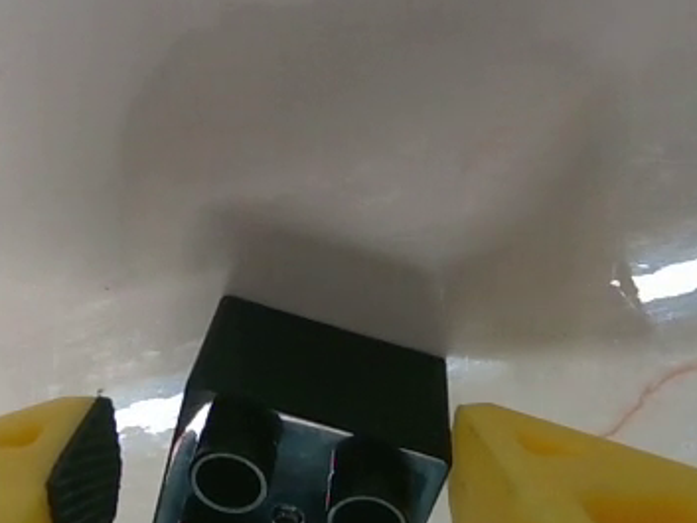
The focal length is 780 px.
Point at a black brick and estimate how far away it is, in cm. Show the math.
Pixel: (305, 445)
Edge pixels: (175, 437), (431, 510)
Apparent span = √((431 − 175)² + (510 − 437)²) = 266 px
Physical span ≈ 3.1 cm
Depth = focal length × physical span ÷ apparent span = 780 × 3.1 ÷ 266 = 9.1 cm
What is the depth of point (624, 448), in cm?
7.7
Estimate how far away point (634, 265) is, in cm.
9.3
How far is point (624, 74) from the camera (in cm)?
8.5
